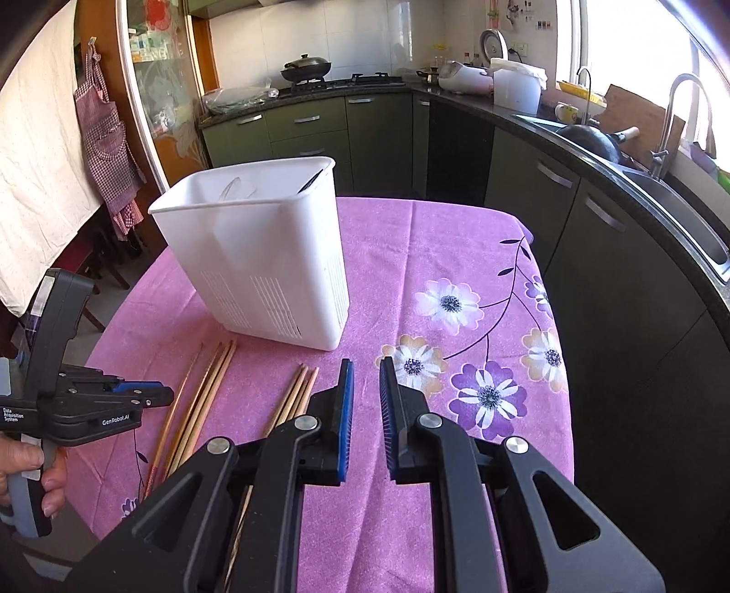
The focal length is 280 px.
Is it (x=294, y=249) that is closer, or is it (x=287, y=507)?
(x=287, y=507)

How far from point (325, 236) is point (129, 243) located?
7.901 feet

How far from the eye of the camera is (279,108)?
1.285 metres

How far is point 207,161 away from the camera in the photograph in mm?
1420

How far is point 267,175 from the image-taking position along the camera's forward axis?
190mm

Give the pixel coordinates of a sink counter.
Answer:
(639,183)

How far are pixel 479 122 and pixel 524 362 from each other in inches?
37.08

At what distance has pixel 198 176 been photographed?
7.86 inches

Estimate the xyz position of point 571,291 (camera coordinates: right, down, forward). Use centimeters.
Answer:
(53.3, -2.5, 57.2)

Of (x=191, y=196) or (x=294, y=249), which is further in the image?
(x=191, y=196)

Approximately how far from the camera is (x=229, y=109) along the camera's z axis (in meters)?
1.276

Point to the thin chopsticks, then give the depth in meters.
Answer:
(294, 397), 0.227 meters

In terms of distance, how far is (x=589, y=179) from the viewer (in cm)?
41.8

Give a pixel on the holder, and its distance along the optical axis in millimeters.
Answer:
(265, 256), 172 millimeters

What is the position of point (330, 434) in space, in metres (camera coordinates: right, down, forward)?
(-0.010, 0.040, 0.077)

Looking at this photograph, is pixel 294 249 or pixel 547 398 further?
pixel 547 398

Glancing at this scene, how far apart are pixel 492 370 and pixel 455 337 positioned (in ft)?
0.158

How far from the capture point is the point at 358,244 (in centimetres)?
36.4

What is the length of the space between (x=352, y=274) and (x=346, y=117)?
150.0 centimetres

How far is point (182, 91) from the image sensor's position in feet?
3.312
